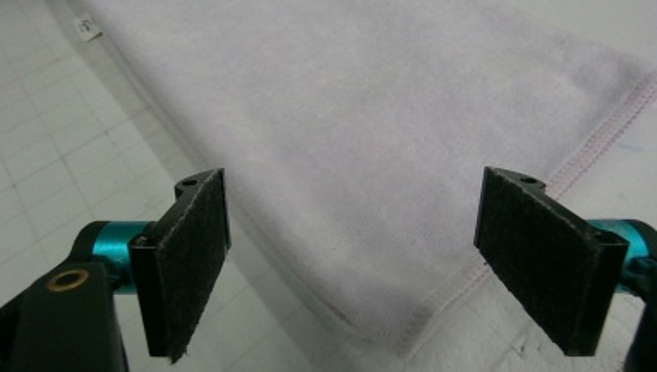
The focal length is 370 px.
Is the small white tag seen at (86, 30) more than 0.3 m from where the picture was taken?
No
Point (506, 330) and point (103, 90): which is further from the camera?
Point (103, 90)
What's the camera's distance to point (294, 254)?
0.144 m
